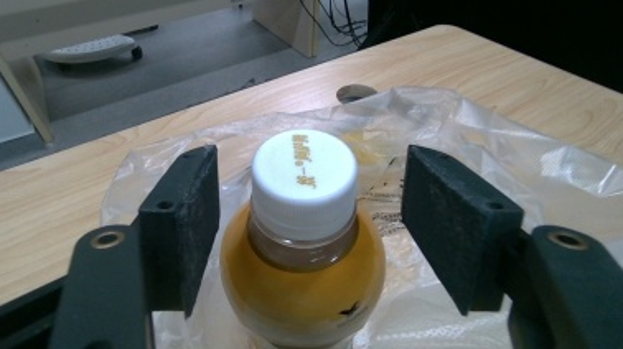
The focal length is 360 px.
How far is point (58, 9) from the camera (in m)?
1.103
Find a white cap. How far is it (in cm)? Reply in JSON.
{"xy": [304, 163], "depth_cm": 9.8}
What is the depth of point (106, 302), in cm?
5.1
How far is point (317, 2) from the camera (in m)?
1.556
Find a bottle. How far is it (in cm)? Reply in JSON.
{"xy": [300, 249], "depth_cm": 10.1}
